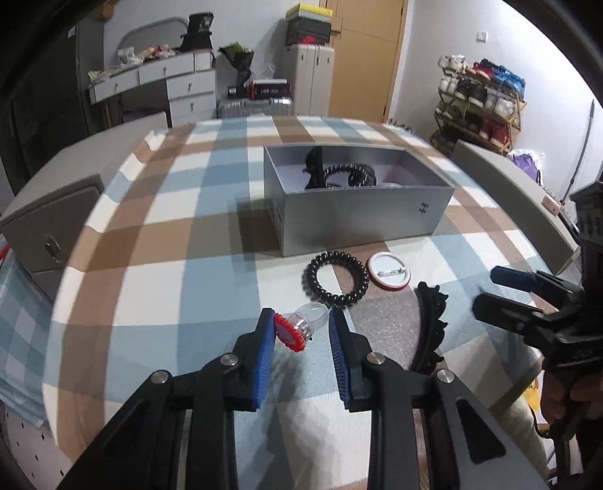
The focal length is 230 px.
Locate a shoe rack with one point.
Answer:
(480, 102)

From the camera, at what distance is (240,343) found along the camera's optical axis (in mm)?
86

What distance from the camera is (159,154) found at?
1.183 feet

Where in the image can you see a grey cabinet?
(48, 227)

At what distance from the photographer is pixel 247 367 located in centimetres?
7.3

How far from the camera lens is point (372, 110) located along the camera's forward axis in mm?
2126

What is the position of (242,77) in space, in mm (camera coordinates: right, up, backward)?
(-467, 1344, -1462)

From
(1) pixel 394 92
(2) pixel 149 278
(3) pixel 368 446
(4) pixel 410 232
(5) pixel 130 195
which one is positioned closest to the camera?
(3) pixel 368 446

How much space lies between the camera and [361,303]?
0.173 meters

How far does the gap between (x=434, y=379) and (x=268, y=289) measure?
135 mm

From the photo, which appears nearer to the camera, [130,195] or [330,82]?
[130,195]

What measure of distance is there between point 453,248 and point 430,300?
10.4 centimetres

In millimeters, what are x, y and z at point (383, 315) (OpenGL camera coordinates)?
(63, -53, -165)

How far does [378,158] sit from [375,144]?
0.722 ft

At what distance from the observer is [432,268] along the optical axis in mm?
205

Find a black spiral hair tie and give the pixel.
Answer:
(336, 282)

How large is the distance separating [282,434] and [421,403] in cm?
8.7

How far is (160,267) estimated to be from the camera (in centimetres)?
18.0

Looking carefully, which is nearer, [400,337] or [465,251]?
[400,337]

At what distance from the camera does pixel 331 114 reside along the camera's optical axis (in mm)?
2088

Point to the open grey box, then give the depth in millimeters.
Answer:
(358, 212), 187 millimeters

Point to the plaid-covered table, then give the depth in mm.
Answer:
(169, 227), 218 mm
